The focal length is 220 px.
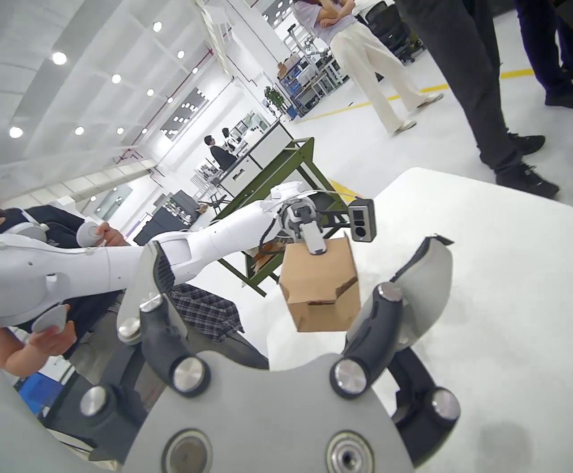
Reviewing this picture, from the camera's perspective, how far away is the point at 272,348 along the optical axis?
52.7cm

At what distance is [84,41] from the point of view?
3.025m

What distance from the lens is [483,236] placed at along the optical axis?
330 mm

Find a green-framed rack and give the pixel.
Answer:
[287,178]

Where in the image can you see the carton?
(322,282)

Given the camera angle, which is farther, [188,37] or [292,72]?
[188,37]

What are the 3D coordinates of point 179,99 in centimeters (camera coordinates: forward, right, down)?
(565.9, -270.0, -346.0)

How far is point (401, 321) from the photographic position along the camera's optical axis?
0.069 m

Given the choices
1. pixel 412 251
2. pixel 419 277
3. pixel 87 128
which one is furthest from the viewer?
pixel 87 128

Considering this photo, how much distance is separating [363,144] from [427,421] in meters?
2.544

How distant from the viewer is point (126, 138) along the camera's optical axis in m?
5.352

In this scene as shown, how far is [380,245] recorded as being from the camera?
48.1 cm

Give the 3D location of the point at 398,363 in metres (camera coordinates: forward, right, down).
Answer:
(0.076, 0.045, 0.052)

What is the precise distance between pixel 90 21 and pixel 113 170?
3.007m

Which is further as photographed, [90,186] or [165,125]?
[165,125]

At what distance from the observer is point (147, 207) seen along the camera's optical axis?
5302 mm

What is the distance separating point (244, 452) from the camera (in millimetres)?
45

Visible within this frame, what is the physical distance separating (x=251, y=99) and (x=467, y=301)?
637.7cm

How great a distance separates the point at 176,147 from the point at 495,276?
6.453 meters
